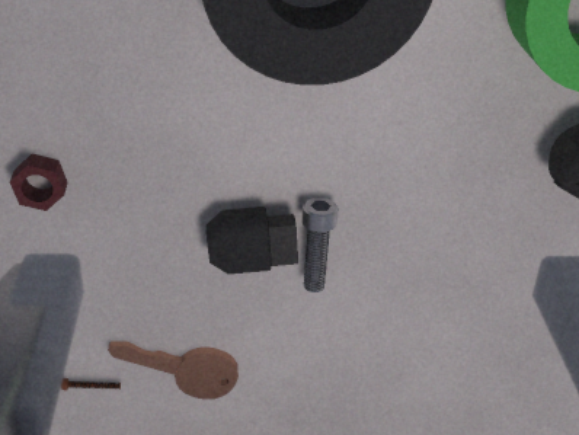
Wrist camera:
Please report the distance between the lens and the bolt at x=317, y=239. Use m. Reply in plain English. It's roughly 0.286 meters from the lens.
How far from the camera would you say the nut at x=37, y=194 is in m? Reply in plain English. The camera is 0.272 meters from the nut at x=37, y=194.
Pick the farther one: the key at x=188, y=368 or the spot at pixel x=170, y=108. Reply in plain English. The key at x=188, y=368 lies farther out.
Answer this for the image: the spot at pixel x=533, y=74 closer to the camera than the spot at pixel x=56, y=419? Yes
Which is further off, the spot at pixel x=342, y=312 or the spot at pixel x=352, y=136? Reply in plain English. It would be the spot at pixel x=342, y=312.
